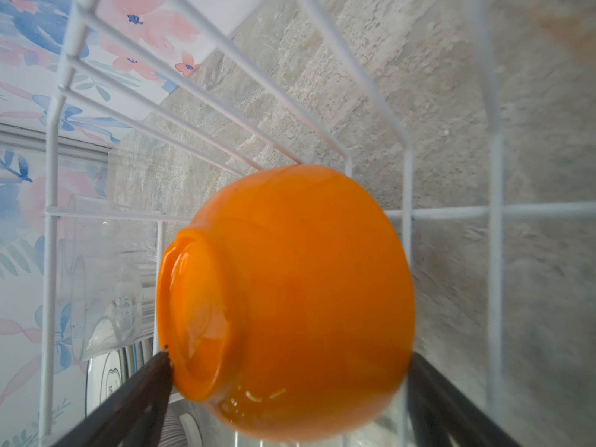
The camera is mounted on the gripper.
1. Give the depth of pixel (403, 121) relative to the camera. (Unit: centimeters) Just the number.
12.3
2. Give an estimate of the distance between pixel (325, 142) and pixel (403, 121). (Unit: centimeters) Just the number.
4.5
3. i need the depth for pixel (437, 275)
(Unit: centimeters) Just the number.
10.9
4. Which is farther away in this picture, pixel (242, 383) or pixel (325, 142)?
pixel (325, 142)
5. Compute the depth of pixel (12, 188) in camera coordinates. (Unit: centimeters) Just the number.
48.1
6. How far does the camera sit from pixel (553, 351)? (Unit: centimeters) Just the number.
8.7
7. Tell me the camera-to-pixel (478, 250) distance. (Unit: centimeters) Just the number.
10.1
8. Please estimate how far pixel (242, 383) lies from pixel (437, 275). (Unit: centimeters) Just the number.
8.7
